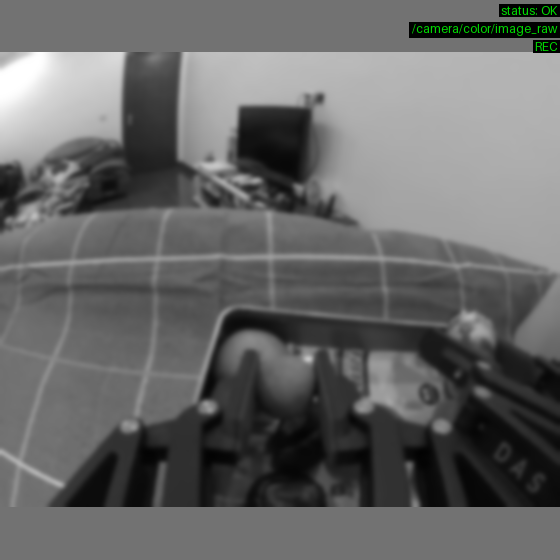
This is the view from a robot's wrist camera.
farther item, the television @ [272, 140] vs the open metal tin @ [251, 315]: the television
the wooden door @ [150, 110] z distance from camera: 299.5 centimeters
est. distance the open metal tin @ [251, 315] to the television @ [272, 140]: 157.8 centimeters
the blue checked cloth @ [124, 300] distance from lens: 17.7 centimeters
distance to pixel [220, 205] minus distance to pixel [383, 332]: 169.3 centimeters
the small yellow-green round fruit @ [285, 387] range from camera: 9.5 centimeters
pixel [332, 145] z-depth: 128.0 centimeters
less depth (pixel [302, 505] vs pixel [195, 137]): pixel [302, 505]
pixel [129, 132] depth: 298.0 centimeters
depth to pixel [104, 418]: 11.8 centimeters
